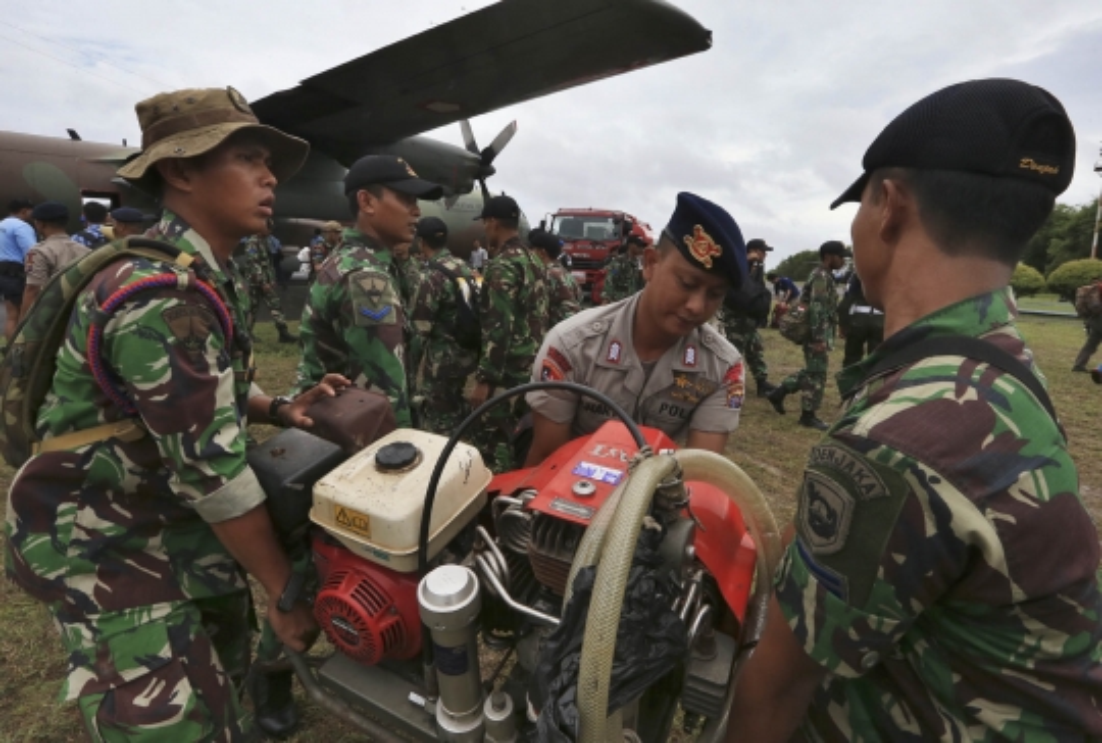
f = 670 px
In this image, the depth of the metal pipe at <513, 601> is roughly 3.1 feet.
The estimated distance from the backpack at <464, 309> to the metal pipe at <513, 601> is 6.6 feet.
The camera is separated from the surface at <1009, 603> by 2.6 feet.
The Euclidean distance from the camouflage trousers at <501, 429> to the soldier in camouflage uniform at <366, 286> measures 3.7 feet.
